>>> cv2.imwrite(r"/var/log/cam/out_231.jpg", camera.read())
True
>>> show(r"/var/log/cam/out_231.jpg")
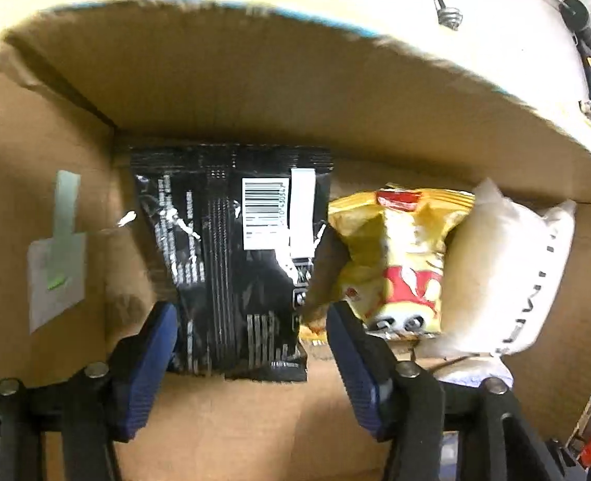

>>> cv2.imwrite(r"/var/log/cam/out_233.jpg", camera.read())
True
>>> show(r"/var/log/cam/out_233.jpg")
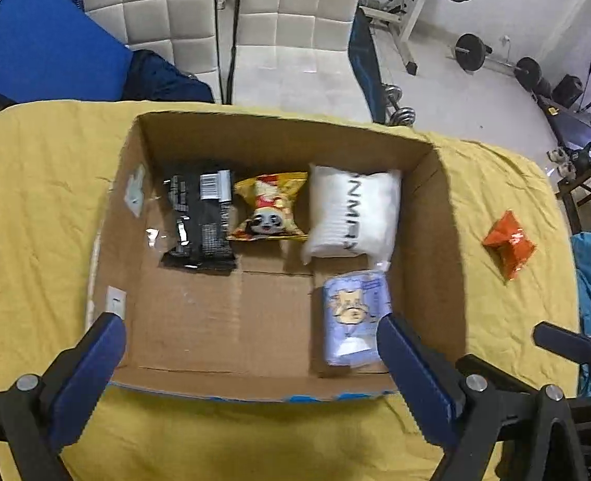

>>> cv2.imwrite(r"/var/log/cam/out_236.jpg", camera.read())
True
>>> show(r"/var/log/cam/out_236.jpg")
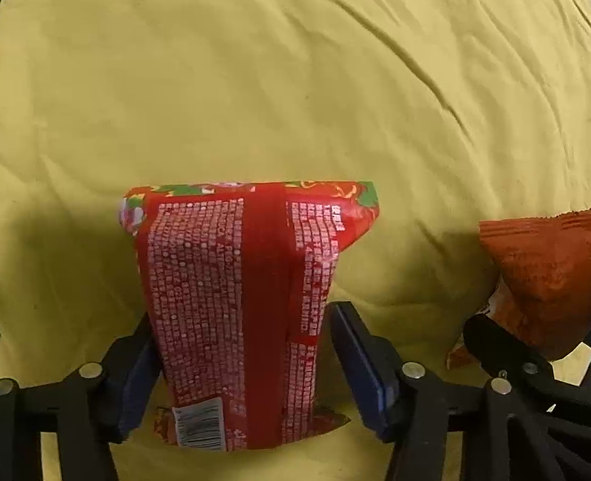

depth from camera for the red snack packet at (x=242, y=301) Roughly 83 mm.
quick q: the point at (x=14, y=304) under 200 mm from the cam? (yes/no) Yes.
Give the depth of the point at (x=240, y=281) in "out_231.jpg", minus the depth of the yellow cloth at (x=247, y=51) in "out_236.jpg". 28 mm.
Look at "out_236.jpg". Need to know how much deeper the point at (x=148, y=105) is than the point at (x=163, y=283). Roughly 29 mm.
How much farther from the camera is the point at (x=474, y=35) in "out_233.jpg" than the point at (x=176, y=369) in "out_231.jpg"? 1564 mm.
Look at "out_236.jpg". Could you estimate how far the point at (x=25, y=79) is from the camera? Roughly 89 mm.
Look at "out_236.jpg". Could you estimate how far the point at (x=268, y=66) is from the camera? Roughly 115 mm.
